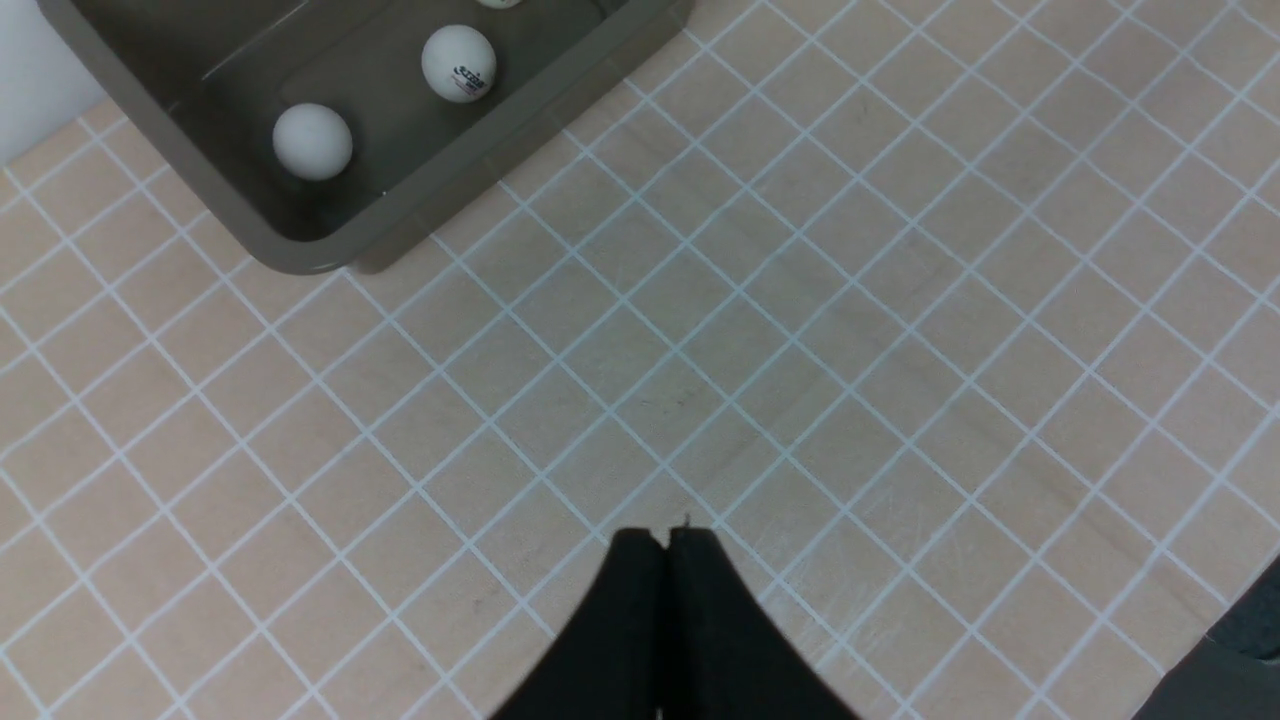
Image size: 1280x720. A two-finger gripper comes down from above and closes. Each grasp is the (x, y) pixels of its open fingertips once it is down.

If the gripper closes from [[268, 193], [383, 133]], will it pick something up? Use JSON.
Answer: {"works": true}

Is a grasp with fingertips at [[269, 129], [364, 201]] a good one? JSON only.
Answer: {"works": true}

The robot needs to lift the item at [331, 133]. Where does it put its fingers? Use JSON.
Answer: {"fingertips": [[275, 186], [371, 131]]}

